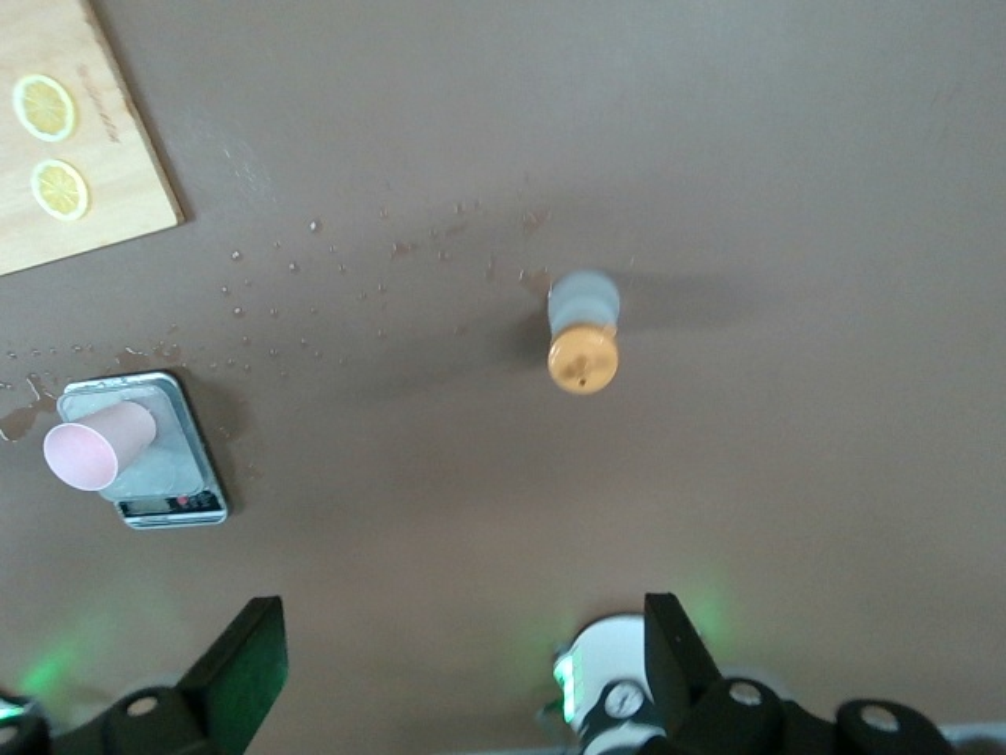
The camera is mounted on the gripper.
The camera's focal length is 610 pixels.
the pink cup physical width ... 2.9 inches
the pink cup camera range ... 25.0 inches
